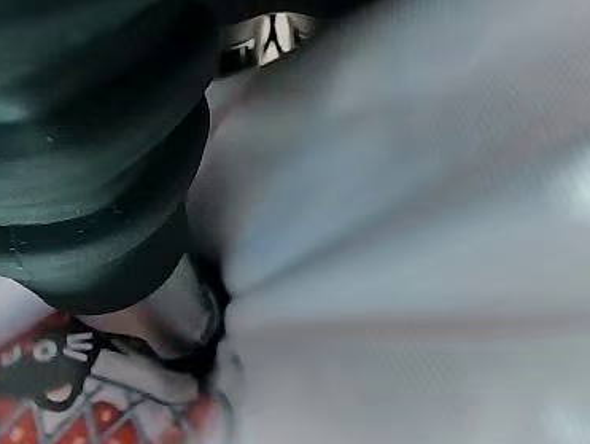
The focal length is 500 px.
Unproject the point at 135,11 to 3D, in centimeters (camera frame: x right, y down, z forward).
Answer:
(-1.8, -2.3, 5.8)

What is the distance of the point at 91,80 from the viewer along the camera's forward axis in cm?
6.0

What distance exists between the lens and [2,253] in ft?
0.203

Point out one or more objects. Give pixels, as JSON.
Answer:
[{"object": "printed cloth", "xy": [423, 376]}]

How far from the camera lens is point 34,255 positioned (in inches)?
2.40

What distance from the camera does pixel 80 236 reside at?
6.1 cm

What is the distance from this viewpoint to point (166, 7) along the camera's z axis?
0.064m

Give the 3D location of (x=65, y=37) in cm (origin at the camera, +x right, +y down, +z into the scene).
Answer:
(-2.4, -1.9, 5.4)

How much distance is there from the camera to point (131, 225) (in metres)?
0.062

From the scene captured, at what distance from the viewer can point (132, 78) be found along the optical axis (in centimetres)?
6.4

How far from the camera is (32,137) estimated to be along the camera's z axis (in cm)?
6.0
